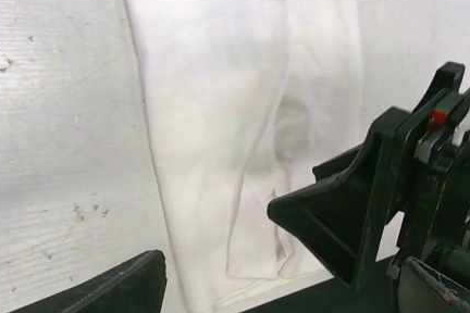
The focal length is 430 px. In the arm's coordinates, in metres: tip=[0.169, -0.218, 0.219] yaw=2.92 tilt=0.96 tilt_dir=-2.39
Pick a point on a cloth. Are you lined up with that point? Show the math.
Cloth: at (247, 40)
Going straight down, the gripper lands at: (115, 205)
Offset right in the image: about 0.108 m
Offset up in the image: about 0.129 m
Image right, in the arm's axes = (cos(yaw), sin(yaw)) = (cos(2.92), sin(2.92)) = (-0.976, 0.220)
Image up, in the arm's axes = (-sin(yaw), cos(yaw)) = (-0.220, -0.976)
Move = offset right * image right + offset up * image up = 0.108 * (-0.976, 0.220) + 0.129 * (-0.220, -0.976) = (-0.134, -0.102) m
Target = tip + move = (0.169, -0.218) + (-0.134, -0.102) = (0.035, -0.320) m
Distance to move = sqrt((-0.134)^2 + (-0.102)^2) = 0.168 m
Lined up (within 0.02 m)? 0.168 >= 0.02, so no
